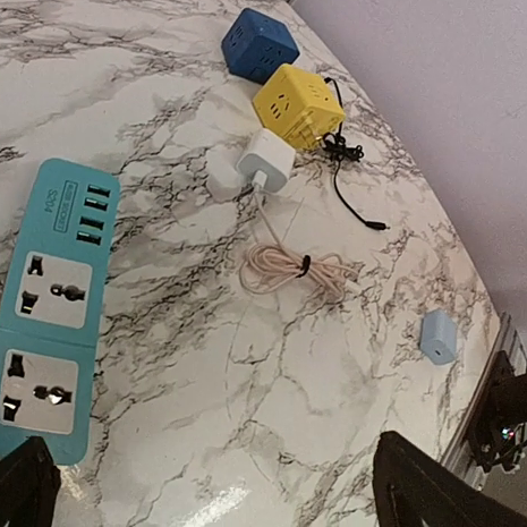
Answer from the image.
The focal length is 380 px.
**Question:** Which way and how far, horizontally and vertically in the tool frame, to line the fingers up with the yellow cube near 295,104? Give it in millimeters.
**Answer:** Aligning the claw with the yellow cube near 295,104 in the end effector's frame takes 75 millimeters to the right and 83 millimeters up.

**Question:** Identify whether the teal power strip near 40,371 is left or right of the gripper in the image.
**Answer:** Left, judging by the image.

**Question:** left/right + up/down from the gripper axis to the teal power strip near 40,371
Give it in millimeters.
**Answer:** It's 76 millimeters to the left and 20 millimeters down in the gripper's frame.

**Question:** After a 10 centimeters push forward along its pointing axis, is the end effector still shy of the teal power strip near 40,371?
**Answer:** No.

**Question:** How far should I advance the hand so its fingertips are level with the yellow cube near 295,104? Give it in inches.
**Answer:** Estimated 11.4 inches.

